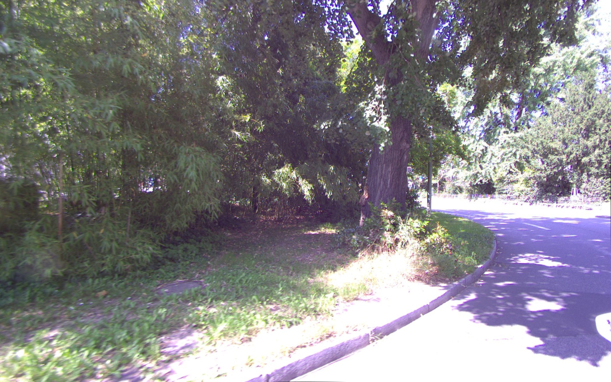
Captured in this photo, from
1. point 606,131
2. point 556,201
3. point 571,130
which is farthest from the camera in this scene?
point 556,201

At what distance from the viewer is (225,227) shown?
8.10 meters

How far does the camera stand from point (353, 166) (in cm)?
1372

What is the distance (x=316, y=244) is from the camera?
662 centimetres

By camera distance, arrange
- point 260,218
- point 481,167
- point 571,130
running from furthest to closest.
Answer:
point 481,167
point 571,130
point 260,218

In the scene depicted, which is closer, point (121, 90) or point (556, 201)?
point (121, 90)

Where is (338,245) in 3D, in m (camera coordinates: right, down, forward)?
(0.62, 1.00, 6.27)

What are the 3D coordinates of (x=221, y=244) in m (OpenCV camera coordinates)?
(-1.72, 0.98, 6.22)

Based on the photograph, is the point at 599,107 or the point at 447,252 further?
the point at 599,107

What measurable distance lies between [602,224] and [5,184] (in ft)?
63.3

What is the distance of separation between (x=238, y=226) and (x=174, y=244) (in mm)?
2990

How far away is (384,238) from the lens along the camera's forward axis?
5.69m

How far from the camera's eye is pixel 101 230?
3956 millimetres

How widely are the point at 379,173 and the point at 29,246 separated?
5627 millimetres

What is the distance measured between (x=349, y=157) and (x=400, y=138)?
621 cm

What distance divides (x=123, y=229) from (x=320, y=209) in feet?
32.6

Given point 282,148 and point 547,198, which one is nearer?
point 282,148

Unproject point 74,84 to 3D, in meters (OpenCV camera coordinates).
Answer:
(-2.87, -1.29, 3.86)

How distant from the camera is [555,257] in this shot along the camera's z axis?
7.44m

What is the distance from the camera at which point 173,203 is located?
497 cm

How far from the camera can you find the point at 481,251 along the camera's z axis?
7071 mm

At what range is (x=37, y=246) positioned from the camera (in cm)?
340

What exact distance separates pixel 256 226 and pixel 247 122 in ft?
9.14
